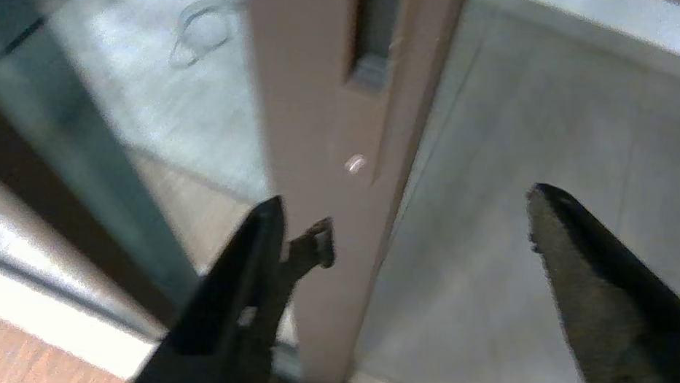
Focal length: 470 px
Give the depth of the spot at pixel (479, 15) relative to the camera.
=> 5.3 feet.
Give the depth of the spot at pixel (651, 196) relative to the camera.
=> 4.3 feet.
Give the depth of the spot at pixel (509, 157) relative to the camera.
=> 4.5 feet.
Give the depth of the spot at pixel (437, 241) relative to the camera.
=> 4.1 feet.
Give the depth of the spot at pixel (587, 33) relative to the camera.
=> 5.2 feet.
